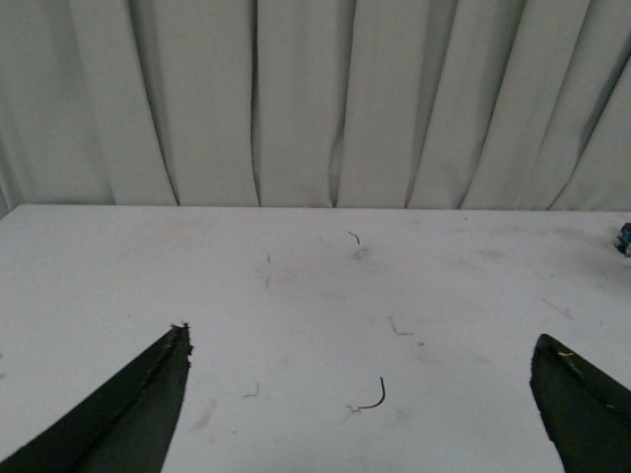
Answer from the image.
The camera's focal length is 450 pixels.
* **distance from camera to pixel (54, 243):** 0.598m.
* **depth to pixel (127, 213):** 0.668m.
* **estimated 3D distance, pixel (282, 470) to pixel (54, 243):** 0.447m.
